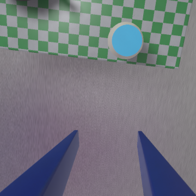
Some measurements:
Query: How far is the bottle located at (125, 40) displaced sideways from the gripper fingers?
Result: 0.6 inches right
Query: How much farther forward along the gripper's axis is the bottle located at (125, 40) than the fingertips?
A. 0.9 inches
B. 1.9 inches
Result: B.
